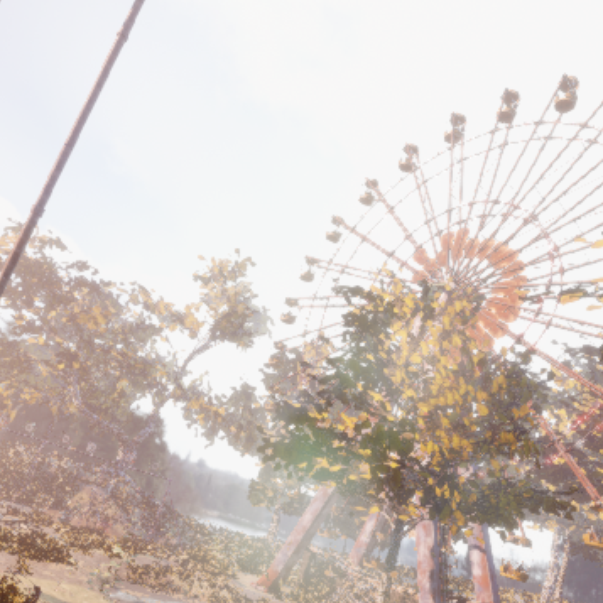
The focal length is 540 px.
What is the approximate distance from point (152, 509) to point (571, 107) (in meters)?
56.4

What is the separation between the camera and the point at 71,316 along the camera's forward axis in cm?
5574

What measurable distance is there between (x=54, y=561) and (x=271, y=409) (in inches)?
1240

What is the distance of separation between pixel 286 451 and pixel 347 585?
17896mm

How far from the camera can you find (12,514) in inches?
1497

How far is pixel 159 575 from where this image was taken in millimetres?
30859

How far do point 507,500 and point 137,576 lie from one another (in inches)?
876

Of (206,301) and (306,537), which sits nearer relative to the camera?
(306,537)

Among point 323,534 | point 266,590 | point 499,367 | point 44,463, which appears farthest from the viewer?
point 44,463

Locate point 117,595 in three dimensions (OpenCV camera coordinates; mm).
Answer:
(-9301, 14921, 25463)

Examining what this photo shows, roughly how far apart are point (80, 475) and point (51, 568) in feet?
112

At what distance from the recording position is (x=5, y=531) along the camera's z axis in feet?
93.3

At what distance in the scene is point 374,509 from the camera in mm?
23515

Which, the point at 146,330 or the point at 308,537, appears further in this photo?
the point at 146,330

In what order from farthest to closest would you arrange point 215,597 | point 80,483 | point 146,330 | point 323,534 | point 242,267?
point 242,267, point 146,330, point 80,483, point 323,534, point 215,597

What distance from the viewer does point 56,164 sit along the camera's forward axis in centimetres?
979

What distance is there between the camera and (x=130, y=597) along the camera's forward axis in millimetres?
25971

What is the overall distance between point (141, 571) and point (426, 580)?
58.5ft

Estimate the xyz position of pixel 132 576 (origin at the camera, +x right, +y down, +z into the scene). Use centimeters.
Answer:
(-993, 1628, 2977)

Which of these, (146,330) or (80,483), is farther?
(146,330)

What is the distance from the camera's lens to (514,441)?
70.2ft

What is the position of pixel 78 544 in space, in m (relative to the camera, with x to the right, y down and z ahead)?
(-14.55, 16.00, 33.28)

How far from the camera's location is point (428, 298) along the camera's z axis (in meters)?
27.5
